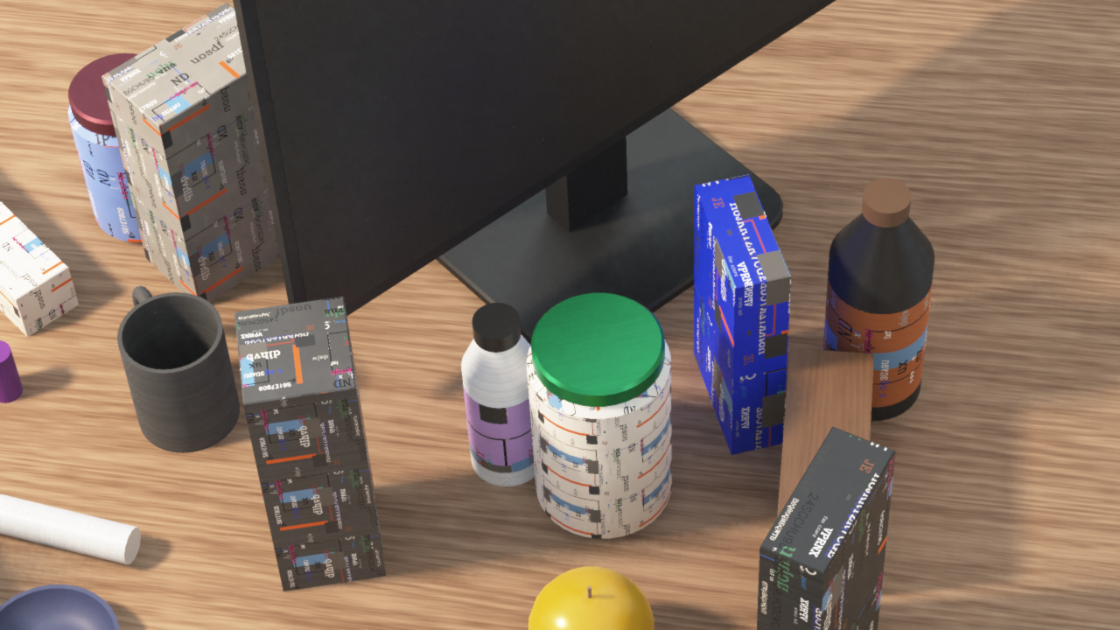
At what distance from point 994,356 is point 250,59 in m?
0.57

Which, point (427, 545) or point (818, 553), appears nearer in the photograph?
point (818, 553)

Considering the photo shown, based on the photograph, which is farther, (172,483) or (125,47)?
(125,47)

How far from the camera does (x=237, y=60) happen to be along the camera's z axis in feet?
5.55

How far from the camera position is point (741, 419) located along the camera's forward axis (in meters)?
1.67

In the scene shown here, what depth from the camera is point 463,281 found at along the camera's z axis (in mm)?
1796

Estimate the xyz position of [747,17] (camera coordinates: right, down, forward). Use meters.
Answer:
(0.131, -0.208, 1.789)

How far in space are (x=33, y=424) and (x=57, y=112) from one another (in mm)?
300

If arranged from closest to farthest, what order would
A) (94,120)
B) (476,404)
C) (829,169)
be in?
(476,404), (94,120), (829,169)

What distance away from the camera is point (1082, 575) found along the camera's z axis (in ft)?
5.32

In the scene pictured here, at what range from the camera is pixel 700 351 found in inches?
67.89

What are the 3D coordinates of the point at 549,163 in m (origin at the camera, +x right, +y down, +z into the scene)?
(-0.007, -0.103, 1.730)

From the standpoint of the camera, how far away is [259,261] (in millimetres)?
1810

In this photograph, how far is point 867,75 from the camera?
1.92 meters

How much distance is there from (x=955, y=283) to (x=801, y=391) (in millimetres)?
213

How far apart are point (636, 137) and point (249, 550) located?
0.44 metres

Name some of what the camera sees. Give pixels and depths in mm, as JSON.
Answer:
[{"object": "bottle", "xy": [498, 397], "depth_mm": 1613}]

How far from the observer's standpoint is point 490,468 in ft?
5.49
